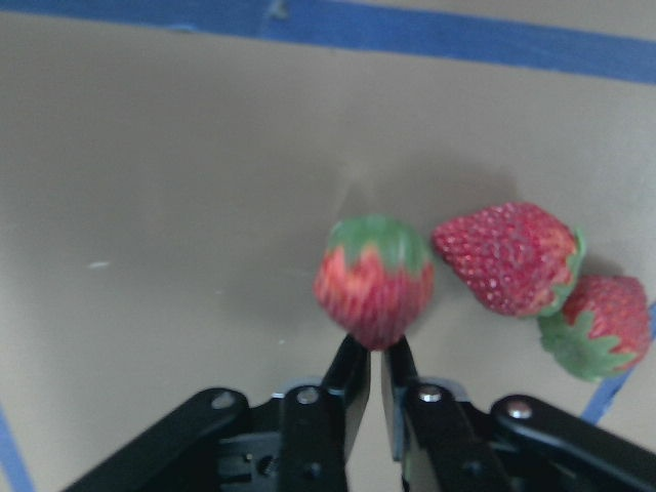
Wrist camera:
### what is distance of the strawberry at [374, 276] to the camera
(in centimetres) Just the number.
12.1

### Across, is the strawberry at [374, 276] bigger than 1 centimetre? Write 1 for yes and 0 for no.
1

